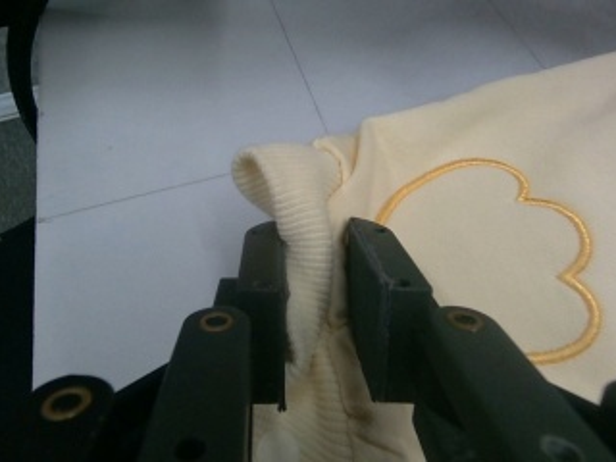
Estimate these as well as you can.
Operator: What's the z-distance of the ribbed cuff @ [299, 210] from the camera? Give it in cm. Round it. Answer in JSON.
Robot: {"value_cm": 10}
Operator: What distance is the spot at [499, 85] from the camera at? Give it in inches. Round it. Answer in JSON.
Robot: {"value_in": 6}
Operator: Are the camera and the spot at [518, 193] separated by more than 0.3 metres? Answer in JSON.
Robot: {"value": false}
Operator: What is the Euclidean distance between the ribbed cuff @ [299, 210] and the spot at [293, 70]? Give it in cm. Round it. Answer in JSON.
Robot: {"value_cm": 10}
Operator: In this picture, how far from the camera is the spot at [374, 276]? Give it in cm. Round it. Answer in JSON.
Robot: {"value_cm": 8}
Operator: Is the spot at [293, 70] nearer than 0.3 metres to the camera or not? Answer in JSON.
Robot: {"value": true}
